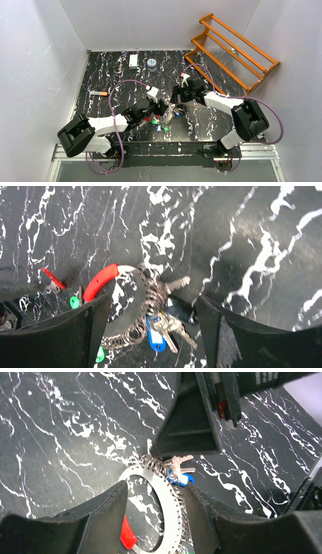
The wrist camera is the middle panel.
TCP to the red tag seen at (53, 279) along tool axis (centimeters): 8.5
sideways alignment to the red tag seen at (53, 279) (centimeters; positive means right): -16.1
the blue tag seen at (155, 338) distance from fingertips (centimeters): 8.5
